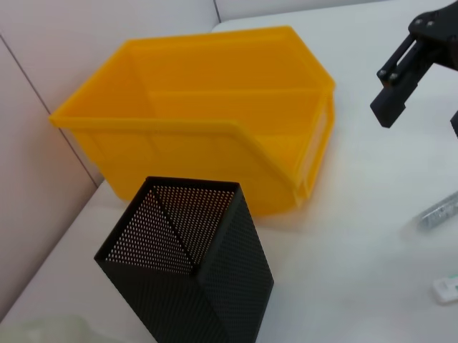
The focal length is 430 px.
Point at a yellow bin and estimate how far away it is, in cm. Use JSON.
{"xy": [227, 106], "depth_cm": 46.4}
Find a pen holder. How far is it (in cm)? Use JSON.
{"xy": [182, 255], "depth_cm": 34.8}
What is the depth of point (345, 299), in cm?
31.6
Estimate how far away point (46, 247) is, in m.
0.446
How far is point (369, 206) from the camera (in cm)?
37.1
